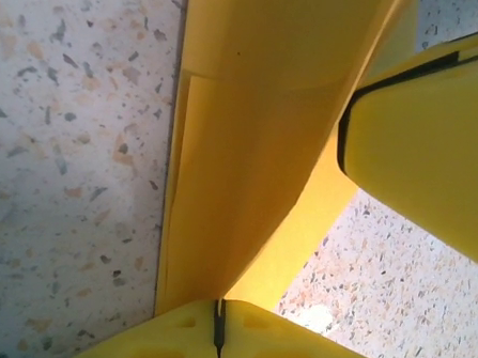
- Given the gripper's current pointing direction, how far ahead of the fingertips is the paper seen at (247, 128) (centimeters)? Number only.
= 1.4
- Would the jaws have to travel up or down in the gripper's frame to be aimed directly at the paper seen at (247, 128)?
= up
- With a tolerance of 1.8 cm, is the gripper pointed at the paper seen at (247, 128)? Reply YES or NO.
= NO
